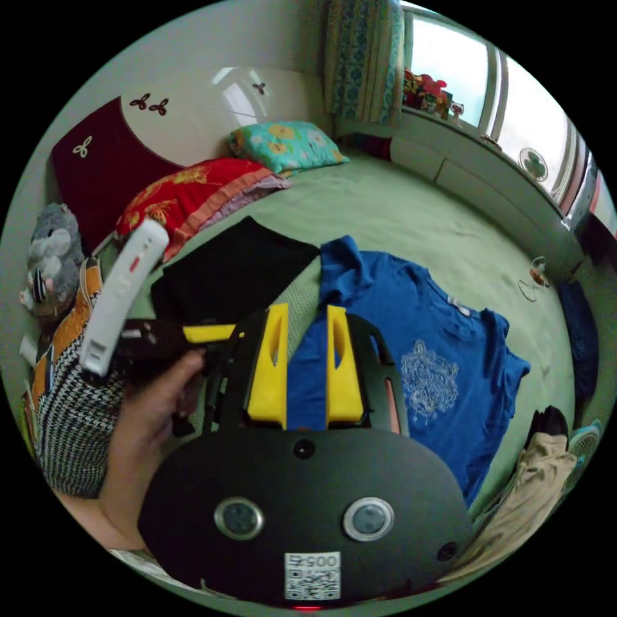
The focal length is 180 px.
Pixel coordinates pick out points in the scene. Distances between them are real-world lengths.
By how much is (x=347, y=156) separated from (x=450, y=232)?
914 mm

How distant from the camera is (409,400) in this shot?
254 millimetres

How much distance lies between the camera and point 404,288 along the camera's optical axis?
14.39 inches

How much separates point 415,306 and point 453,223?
2.050 feet

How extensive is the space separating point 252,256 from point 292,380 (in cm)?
28.3

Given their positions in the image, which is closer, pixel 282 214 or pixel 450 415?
pixel 450 415

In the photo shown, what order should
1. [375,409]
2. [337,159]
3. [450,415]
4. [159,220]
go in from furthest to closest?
1. [337,159]
2. [159,220]
3. [450,415]
4. [375,409]

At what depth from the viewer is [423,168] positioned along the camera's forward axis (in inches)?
35.07

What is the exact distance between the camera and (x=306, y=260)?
15.41 inches

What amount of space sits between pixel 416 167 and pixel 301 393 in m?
1.577

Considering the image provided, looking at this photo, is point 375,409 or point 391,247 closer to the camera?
point 375,409

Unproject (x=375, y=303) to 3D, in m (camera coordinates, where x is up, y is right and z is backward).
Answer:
(0.017, 0.134, -0.342)

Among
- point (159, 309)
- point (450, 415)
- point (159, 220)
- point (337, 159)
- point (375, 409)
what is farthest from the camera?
point (337, 159)

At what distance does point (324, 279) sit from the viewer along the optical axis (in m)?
0.354

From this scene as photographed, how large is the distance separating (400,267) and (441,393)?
0.943 ft

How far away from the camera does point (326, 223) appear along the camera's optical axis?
49.0 cm

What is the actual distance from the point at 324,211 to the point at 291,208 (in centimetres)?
10.9

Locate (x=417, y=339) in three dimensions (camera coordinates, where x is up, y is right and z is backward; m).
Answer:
(-0.054, 0.211, -0.308)

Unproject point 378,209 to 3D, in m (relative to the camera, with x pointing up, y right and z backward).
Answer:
(0.360, 0.250, -0.553)

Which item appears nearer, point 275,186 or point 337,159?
point 275,186

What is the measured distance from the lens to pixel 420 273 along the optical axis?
371mm

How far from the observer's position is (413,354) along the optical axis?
0.967ft

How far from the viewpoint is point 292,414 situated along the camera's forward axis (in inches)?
9.87
